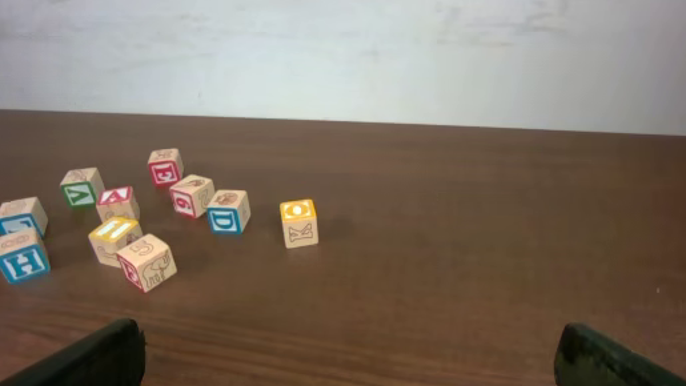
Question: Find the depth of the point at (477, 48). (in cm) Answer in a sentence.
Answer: From where the picture was taken, the point at (477, 48) is about 55.0 cm away.

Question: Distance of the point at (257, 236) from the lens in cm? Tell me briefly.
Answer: The depth of the point at (257, 236) is 40.8 cm.

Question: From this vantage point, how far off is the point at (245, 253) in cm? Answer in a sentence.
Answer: Looking through the camera, the point at (245, 253) is about 38.7 cm away.

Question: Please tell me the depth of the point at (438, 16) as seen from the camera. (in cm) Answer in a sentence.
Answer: In camera coordinates, the point at (438, 16) has a depth of 53.8 cm.

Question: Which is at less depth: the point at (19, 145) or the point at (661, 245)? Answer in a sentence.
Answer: Between the point at (19, 145) and the point at (661, 245), the one more in the foreground is the point at (661, 245).

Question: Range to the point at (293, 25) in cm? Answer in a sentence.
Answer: From the viewpoint of this photo, the point at (293, 25) is 58.0 cm away.

